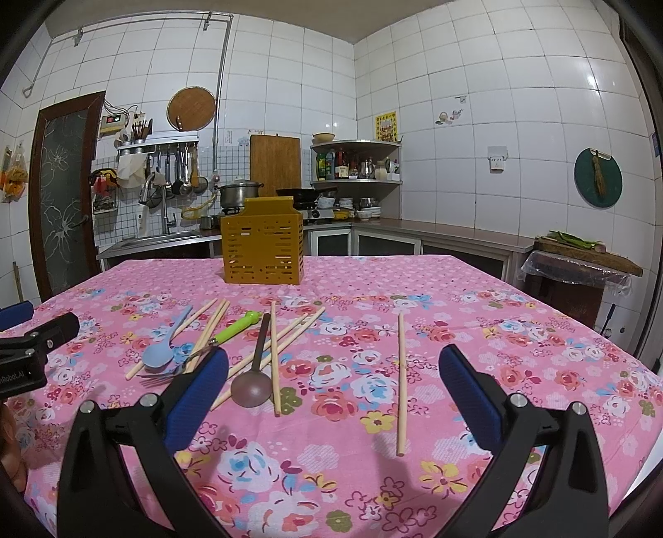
Give me the depth of the holder located at column 262, row 248. Round it.
around 0.46 m

Please tell me the depth of the floral cloth located at column 477, row 331 as seen from the camera. Round it.
around 0.28 m

The surface at column 250, row 420 is it farther from camera than the surface at column 343, row 118?
no

distance from camera to the surface at column 373, row 382? Round it.
around 0.21 m

Order the surface at column 501, row 133 and the surface at column 231, row 109 by distance to the camera: which is closest?
the surface at column 501, row 133

The surface at column 440, row 164 and the surface at column 130, row 247: which of them is farther from the lens?
the surface at column 440, row 164

